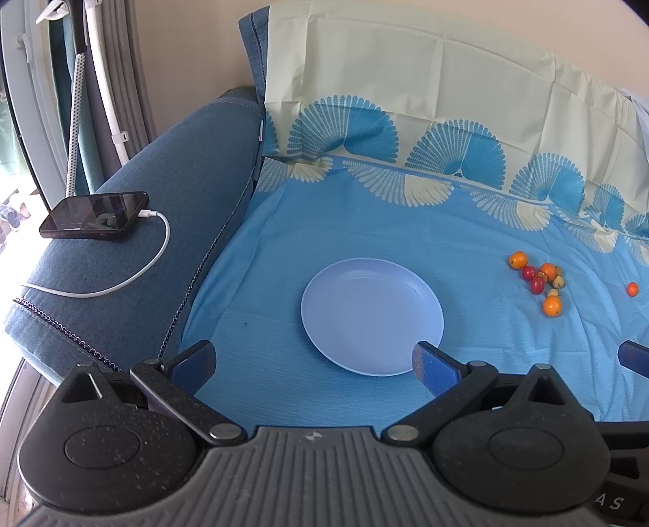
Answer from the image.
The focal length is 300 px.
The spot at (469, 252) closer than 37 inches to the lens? Yes
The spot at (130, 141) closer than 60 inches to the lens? Yes
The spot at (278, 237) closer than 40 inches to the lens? Yes
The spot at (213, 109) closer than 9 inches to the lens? No
